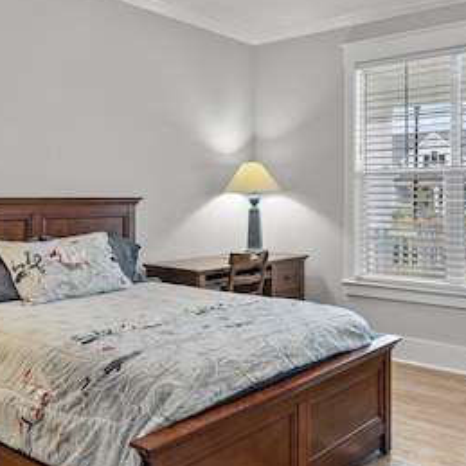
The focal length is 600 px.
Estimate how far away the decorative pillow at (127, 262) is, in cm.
370.1
